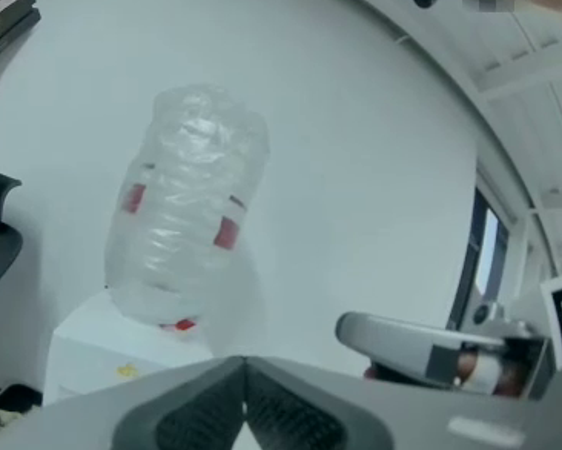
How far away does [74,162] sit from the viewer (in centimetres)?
58.6

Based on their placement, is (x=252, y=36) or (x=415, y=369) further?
(x=252, y=36)

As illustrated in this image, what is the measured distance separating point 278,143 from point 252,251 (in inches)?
17.15

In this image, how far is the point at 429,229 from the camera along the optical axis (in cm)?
128.3

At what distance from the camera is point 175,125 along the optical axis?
0.368 meters

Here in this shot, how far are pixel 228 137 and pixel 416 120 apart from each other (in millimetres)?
1391

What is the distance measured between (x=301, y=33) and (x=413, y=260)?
1295 mm

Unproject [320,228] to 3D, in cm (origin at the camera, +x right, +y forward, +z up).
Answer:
(16.0, 95.6, -1.2)

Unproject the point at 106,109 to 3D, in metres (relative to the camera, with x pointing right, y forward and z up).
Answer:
(-0.599, 0.639, 0.435)

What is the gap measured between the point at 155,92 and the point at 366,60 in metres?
1.131

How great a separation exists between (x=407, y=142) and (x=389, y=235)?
1.827ft

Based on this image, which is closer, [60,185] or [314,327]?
[60,185]

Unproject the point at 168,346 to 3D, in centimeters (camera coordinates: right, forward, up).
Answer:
(-19.3, 34.1, -21.6)

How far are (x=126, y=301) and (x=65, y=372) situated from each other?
6.32 inches

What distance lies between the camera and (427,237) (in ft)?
4.177

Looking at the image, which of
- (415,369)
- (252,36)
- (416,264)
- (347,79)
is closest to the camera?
(415,369)

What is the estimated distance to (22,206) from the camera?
49.3cm

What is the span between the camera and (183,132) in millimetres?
368

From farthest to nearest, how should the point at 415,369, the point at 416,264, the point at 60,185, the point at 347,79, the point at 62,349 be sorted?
1. the point at 416,264
2. the point at 347,79
3. the point at 60,185
4. the point at 62,349
5. the point at 415,369

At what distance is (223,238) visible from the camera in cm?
41.0

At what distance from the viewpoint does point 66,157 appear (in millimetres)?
574

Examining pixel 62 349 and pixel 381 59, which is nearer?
pixel 62 349

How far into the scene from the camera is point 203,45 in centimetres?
80.1
